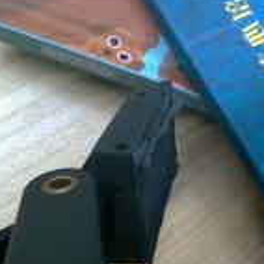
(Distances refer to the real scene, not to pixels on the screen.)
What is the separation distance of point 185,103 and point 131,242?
51mm

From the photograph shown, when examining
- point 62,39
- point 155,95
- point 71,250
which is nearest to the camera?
point 71,250

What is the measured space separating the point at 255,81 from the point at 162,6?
0.036 metres

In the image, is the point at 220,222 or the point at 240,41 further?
the point at 220,222

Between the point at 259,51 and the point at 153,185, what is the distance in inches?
1.77

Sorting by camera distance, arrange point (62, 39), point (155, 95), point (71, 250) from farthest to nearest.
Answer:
1. point (62, 39)
2. point (155, 95)
3. point (71, 250)

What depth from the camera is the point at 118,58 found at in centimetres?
11.5

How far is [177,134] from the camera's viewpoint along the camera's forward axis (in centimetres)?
13.2

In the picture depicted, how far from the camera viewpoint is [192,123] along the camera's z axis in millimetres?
134

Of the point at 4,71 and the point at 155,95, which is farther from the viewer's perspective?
the point at 4,71

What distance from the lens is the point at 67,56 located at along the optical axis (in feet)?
0.387

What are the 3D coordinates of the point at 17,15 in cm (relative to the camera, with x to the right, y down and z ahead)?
(-3.0, -3.1, 11.6)

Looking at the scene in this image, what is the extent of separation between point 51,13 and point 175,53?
0.035 meters

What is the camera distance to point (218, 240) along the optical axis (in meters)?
0.125

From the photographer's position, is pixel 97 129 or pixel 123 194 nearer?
pixel 123 194

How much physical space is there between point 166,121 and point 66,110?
5.1 centimetres

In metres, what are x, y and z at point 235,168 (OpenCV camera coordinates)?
(0.034, 0.012, 0.131)

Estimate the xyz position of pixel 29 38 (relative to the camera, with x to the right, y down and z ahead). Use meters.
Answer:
(-0.027, -0.025, 0.116)

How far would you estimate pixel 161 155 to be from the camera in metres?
0.086

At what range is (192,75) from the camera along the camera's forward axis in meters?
0.104

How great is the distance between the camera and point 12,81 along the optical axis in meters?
0.132

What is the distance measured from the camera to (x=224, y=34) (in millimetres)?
99

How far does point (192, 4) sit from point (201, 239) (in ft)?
0.229
